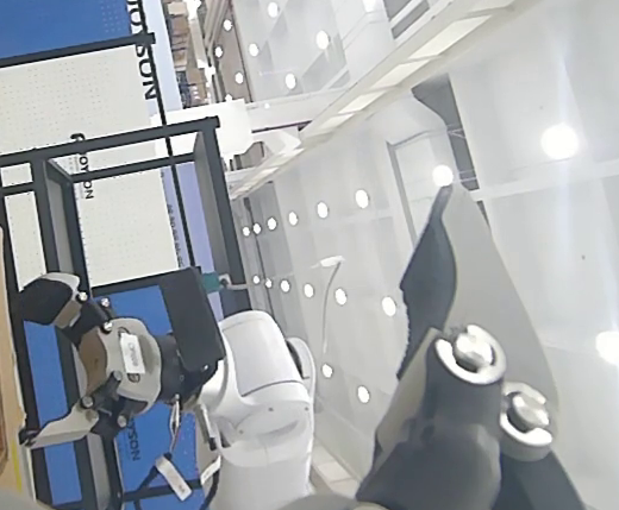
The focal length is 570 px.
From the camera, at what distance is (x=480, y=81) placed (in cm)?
497.9

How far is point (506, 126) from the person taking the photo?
491.0 cm

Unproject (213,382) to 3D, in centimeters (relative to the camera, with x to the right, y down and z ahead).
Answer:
(-8.2, 10.9, 50.4)

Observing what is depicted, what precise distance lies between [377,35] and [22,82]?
314.8 cm

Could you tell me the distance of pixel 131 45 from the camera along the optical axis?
320.6cm

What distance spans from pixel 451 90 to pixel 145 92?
120.53 inches

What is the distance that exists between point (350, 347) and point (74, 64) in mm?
4077

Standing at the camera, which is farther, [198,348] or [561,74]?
[561,74]

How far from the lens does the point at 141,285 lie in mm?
3180

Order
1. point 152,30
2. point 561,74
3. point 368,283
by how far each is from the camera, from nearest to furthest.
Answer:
point 152,30 < point 561,74 < point 368,283

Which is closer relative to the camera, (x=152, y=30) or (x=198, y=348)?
(x=198, y=348)

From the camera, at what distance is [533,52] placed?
15.548 feet

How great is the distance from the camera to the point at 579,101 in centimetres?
462.8

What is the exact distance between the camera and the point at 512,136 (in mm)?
4885

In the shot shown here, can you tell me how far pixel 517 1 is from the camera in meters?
4.777

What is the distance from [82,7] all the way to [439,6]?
2.835 metres

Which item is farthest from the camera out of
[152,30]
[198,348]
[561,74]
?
[561,74]

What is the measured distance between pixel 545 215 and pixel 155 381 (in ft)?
15.712

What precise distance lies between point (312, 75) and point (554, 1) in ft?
6.460

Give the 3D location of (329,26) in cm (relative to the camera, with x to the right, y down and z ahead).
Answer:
(21.2, -207.5, 517.4)

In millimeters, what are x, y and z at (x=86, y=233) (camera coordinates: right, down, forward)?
(-1291, -104, 3201)

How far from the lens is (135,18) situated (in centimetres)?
321.1
